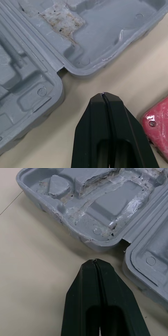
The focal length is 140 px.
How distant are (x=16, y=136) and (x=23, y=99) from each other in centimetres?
2.9

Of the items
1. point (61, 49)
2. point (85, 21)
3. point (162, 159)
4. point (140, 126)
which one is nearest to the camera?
point (140, 126)

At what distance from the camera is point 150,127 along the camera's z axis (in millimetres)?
94

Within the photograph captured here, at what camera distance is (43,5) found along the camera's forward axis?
0.158 m

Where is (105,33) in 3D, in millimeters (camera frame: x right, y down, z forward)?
(22, -51, 137)

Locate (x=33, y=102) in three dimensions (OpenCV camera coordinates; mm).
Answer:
(-41, 15, 114)

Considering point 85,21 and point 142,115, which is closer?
point 142,115

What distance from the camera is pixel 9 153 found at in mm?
104

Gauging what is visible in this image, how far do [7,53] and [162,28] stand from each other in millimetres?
148

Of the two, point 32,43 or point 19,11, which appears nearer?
point 32,43

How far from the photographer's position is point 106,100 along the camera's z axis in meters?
0.079

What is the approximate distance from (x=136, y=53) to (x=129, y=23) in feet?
0.117

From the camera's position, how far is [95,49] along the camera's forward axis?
0.131 m

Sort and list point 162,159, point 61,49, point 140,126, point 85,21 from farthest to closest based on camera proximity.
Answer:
point 85,21 → point 61,49 → point 162,159 → point 140,126

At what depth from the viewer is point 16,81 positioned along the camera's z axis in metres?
0.115

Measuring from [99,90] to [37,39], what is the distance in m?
0.073

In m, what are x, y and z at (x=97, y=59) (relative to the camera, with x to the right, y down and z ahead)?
(0.011, -0.020, 0.114)

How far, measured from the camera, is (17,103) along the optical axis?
115 millimetres

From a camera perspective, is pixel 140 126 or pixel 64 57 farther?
pixel 64 57

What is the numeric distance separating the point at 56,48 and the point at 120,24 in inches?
2.75

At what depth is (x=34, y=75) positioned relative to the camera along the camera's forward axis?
0.121m

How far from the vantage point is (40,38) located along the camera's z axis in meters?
0.127

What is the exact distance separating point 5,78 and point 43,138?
0.195 feet
